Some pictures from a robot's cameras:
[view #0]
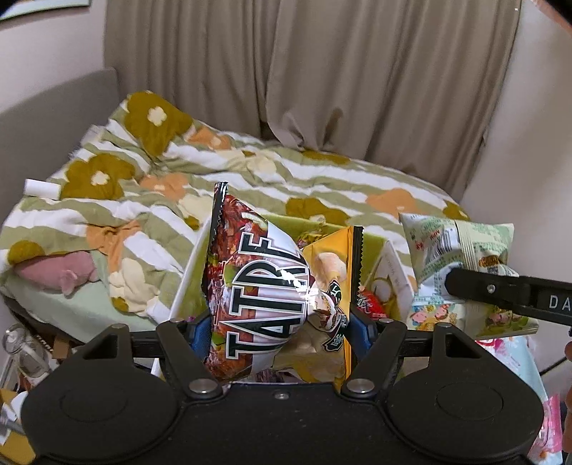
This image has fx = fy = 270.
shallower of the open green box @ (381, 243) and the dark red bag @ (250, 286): The dark red bag.
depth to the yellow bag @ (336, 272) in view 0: 132 mm.
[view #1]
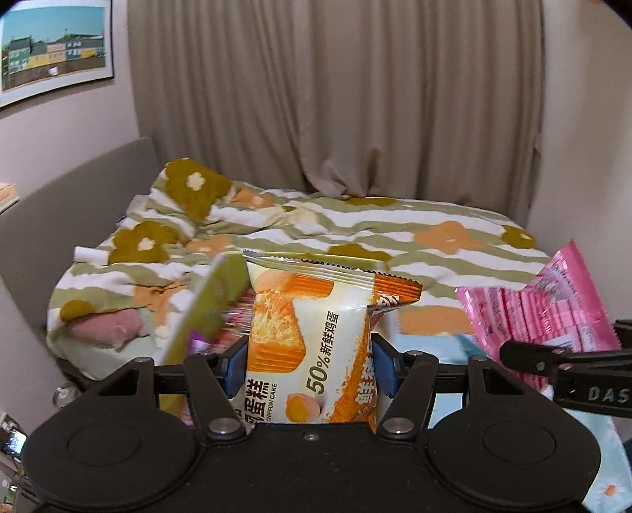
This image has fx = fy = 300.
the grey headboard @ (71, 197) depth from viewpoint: 860 mm.
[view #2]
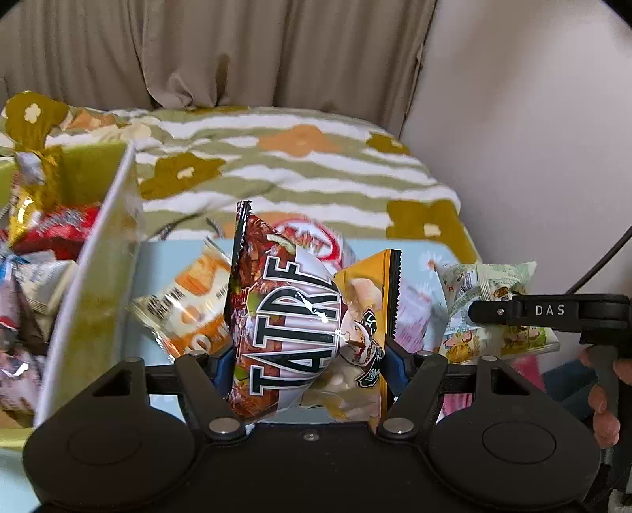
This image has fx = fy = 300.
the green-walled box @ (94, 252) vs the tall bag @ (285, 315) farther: The green-walled box.
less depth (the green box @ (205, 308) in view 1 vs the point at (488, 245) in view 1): The green box @ (205, 308) in view 1.
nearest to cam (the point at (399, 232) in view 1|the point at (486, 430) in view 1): The point at (486, 430) in view 1.
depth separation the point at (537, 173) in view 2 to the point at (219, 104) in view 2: 461 mm.
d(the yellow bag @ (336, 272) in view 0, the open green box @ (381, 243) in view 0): 250 mm.
